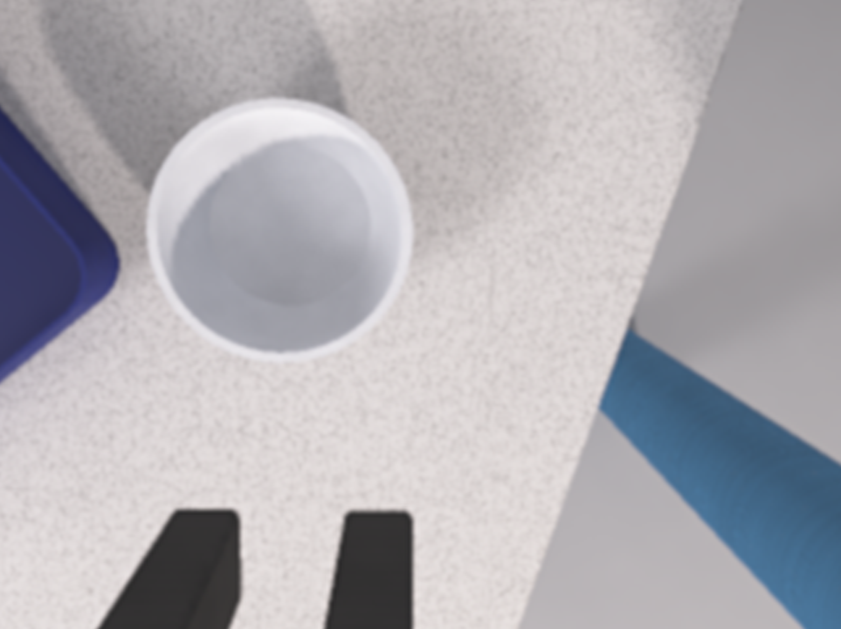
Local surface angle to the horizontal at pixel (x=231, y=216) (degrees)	0°
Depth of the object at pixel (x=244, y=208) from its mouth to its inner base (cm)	4 centimetres
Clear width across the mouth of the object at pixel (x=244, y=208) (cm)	9 centimetres
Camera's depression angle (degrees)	80°
